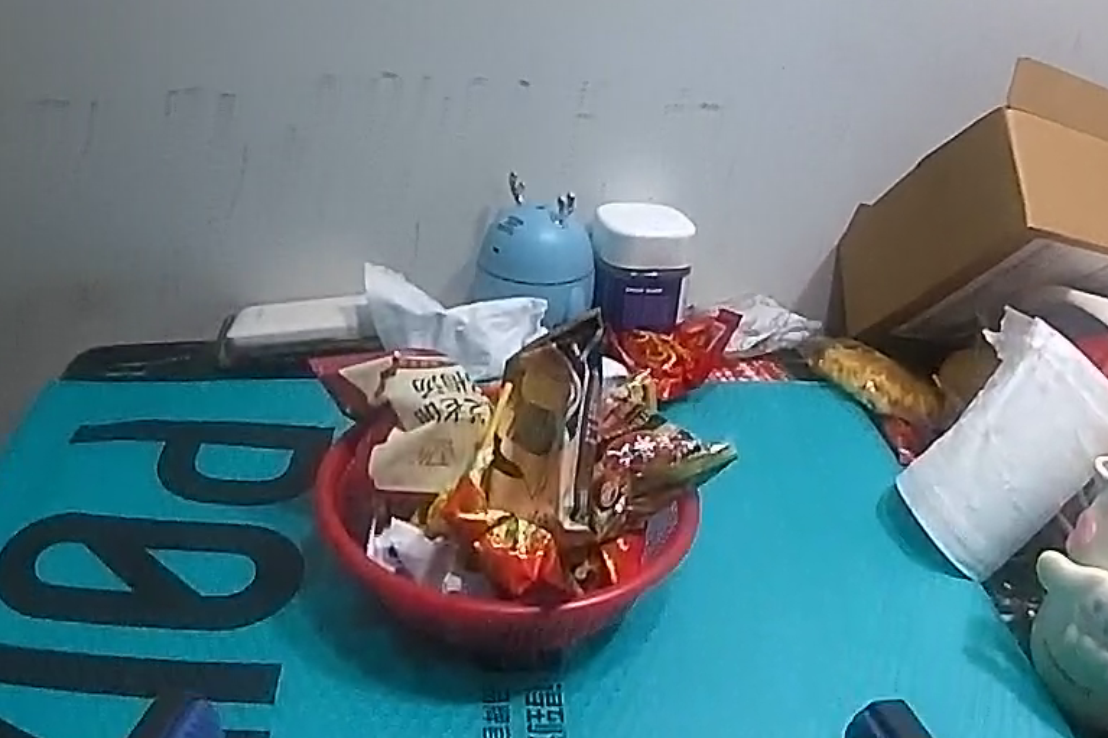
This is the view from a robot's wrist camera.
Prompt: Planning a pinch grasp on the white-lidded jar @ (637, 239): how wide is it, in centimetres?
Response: around 7 centimetres

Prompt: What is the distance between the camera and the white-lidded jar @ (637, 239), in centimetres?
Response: around 60 centimetres

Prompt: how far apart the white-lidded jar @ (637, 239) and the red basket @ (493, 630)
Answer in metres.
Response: around 0.34 metres

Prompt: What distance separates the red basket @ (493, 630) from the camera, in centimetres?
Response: around 36 centimetres

